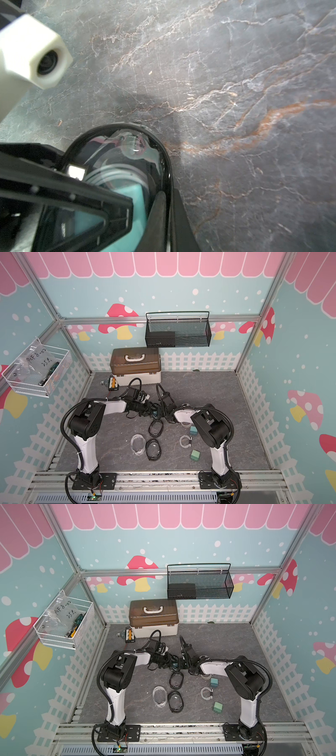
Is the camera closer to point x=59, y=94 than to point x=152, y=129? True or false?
false
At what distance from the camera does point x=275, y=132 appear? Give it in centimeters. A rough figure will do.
Point x=275, y=132 sits about 9 cm away.
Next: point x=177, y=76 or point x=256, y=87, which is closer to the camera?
point x=256, y=87
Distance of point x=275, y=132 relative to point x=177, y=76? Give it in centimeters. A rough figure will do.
Around 8 cm.
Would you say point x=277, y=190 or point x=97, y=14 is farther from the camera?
point x=97, y=14
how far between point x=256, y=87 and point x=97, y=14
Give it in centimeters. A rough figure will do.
About 19 cm apart.
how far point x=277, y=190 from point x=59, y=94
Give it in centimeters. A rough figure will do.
23 cm or so.
